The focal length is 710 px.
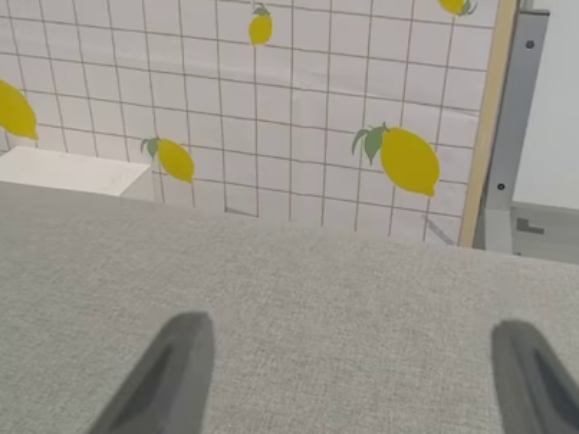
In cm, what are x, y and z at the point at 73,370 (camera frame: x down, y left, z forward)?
(6.9, 9.6, 32.1)

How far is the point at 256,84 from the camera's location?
0.92 m

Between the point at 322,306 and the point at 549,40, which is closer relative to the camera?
the point at 322,306

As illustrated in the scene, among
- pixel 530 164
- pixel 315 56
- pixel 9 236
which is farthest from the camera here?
pixel 530 164

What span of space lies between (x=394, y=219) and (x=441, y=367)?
630 millimetres

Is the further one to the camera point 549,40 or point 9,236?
point 549,40

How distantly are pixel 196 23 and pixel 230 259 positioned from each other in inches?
22.22

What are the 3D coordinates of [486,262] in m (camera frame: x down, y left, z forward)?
(0.028, -0.121, 0.426)

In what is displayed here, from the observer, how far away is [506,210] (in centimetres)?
101.3

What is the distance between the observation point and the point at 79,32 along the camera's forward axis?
958 mm

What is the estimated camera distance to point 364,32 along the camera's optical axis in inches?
33.65

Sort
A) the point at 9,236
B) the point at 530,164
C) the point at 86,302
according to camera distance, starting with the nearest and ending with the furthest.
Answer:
the point at 86,302 < the point at 9,236 < the point at 530,164

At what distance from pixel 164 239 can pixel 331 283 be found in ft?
0.35

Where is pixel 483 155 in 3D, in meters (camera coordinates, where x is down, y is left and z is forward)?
(-0.075, -0.244, 0.881)

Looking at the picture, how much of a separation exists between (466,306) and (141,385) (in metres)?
0.31

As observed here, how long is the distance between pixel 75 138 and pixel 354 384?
81.7 cm

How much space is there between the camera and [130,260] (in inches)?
16.03

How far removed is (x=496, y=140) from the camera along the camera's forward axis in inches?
37.89

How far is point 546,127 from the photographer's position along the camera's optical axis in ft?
3.23

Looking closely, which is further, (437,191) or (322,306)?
(437,191)

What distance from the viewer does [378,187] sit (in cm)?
94.2

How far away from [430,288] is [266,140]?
59.1cm

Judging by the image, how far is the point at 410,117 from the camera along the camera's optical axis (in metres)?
0.89
